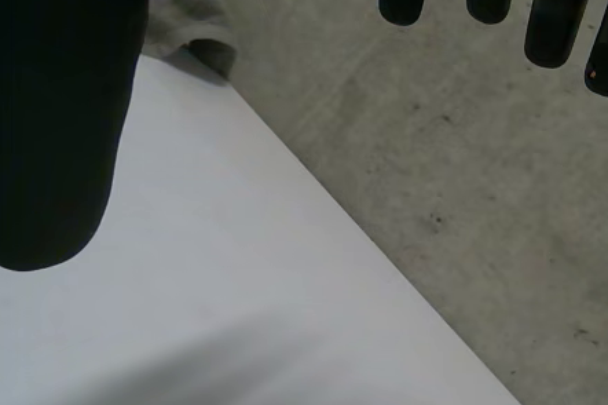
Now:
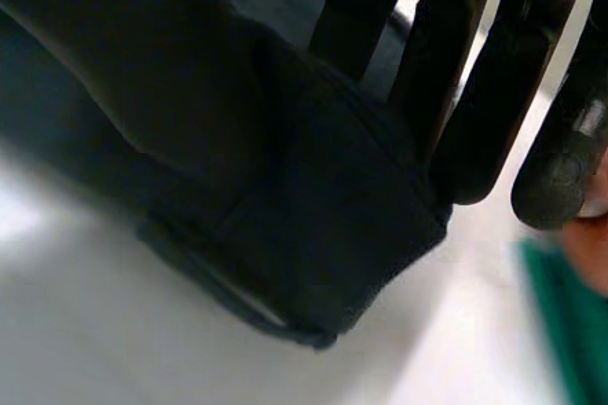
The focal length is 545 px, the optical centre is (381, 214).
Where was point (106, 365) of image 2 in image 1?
out of view
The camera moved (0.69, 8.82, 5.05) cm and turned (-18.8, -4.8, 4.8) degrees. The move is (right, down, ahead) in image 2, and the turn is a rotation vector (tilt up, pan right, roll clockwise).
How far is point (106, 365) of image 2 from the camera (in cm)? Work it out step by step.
In image 1: out of view, so can't triangulate
Depth by eye ≈ 12.4 cm
